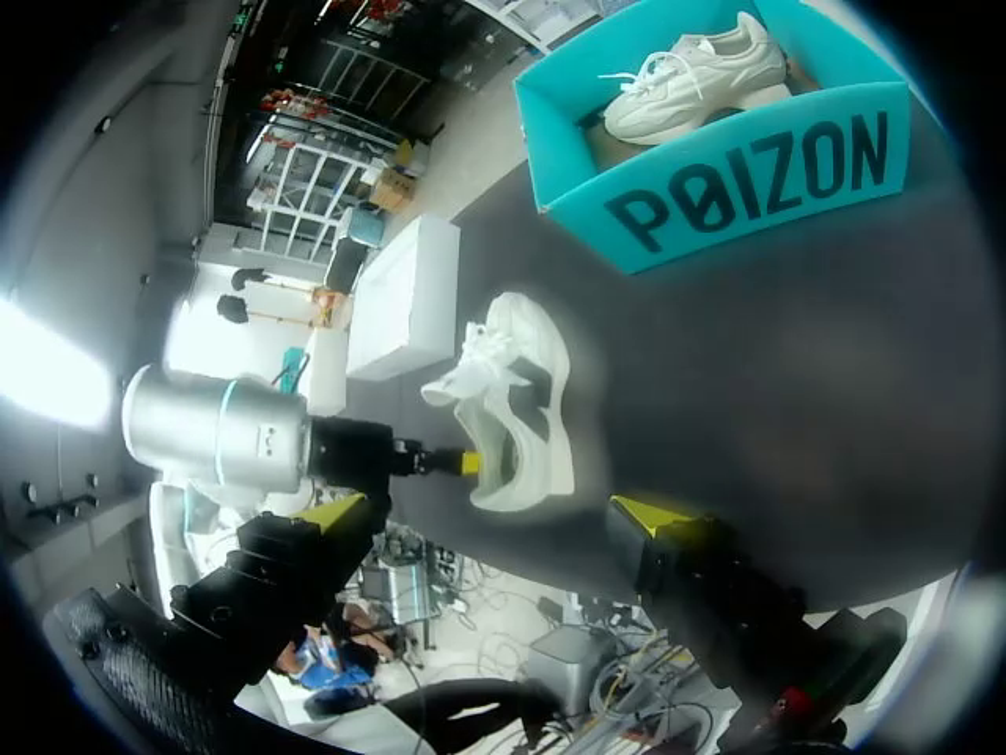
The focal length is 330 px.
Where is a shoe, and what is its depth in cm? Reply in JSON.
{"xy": [527, 394], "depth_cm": 38.9}
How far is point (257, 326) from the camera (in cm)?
371.4
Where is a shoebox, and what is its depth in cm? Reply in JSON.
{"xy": [741, 173], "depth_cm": 17.1}
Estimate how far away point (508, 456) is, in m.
0.40
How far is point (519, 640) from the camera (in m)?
1.30
